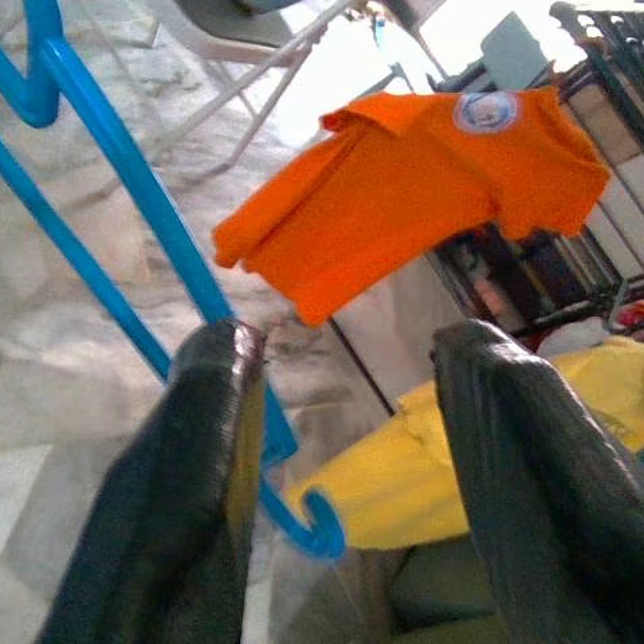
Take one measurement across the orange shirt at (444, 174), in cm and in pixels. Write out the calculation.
Actual size ≈ 52.1 cm
Endpoints: (216, 255), (576, 128)
Size in the image = sqrt((576 - 216)^2 + (255 - 128)^2) = 382 px
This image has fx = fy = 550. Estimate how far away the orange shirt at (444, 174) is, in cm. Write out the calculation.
Distance from the camera = focal length * actual size / size in the image = 550 * 52.1 / 382 = 75.0 cm
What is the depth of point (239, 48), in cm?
95.9
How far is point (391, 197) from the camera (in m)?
0.759
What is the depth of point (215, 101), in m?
1.049
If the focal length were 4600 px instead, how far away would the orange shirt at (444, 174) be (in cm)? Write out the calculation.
Distance from the camera = focal length * actual size / size in the image = 4600 * 52.1 / 382 = 627.4 cm
